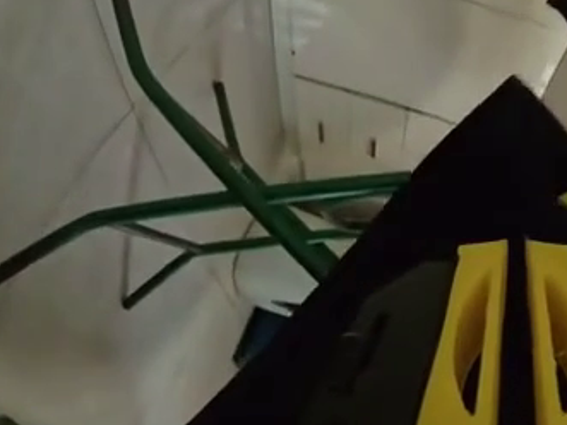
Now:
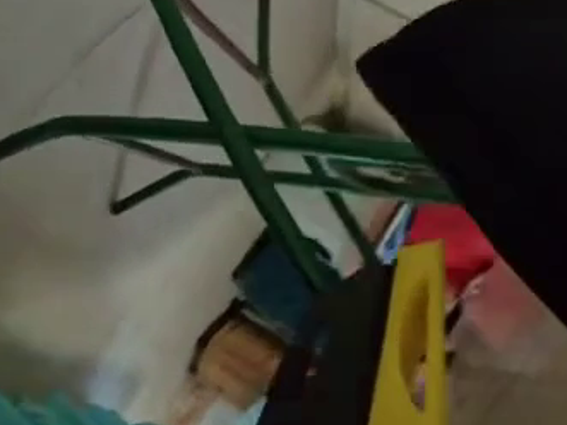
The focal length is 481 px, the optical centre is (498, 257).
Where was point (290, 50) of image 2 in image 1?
[249, 135]
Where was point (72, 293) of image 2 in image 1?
[101, 389]
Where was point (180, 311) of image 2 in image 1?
[193, 398]
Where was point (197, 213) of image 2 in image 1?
[194, 302]
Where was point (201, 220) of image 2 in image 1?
[198, 308]
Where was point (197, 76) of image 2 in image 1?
[212, 156]
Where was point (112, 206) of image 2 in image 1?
[123, 301]
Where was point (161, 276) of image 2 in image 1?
[173, 365]
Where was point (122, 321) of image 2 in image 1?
[146, 412]
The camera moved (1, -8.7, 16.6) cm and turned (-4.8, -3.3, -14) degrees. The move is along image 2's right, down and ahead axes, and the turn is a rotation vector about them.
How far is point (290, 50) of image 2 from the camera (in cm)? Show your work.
In image 1: (249, 135)
Lens distortion: too large to triangulate
Depth by eye ≈ 128.3 cm
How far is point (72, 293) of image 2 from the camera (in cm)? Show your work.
In image 1: (101, 389)
Lens distortion: too large to triangulate
Depth by eye ≈ 93.8 cm
